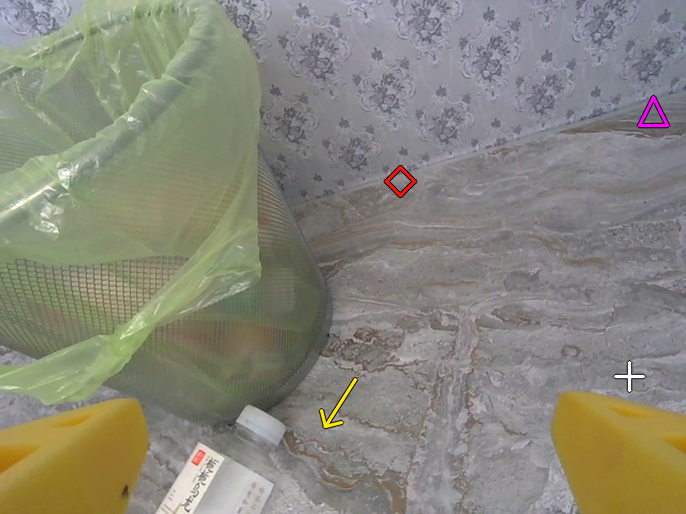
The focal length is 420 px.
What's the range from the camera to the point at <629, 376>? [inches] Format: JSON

{"answer_in": 12.2}

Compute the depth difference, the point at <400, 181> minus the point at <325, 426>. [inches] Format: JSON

{"answer_in": 6.3}

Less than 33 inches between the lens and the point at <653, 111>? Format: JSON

{"answer": true}

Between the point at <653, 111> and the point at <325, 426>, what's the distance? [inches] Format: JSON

{"answer_in": 19.0}

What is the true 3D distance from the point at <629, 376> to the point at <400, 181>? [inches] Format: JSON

{"answer_in": 12.4}

